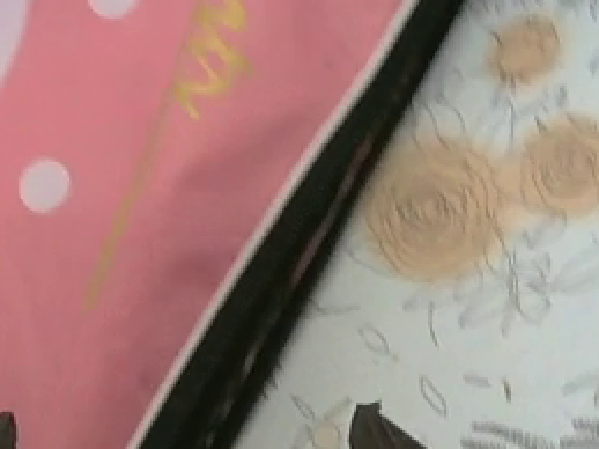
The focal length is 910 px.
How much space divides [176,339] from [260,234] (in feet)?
0.124

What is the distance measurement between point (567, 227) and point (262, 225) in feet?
0.301

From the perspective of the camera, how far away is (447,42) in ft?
0.973

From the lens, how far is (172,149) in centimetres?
26.5

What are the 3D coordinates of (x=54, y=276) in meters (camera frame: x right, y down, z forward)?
(-0.071, 0.015, 0.256)

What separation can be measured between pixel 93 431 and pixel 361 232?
10.3 cm

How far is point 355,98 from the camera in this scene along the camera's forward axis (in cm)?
26.5

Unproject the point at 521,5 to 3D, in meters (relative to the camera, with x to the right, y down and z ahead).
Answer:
(0.067, -0.066, 0.296)

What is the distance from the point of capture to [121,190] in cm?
26.2

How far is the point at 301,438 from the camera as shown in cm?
28.0

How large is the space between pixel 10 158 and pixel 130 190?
39 millimetres

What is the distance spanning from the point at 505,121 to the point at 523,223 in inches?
1.25

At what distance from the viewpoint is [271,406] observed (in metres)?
0.283

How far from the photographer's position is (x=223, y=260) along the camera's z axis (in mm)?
259

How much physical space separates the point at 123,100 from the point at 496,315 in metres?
0.128

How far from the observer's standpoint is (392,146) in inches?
11.55

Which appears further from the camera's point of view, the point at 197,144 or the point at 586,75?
the point at 586,75

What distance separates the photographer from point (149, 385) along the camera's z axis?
25.1 centimetres

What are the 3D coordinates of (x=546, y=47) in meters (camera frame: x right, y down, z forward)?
(0.074, -0.053, 0.292)
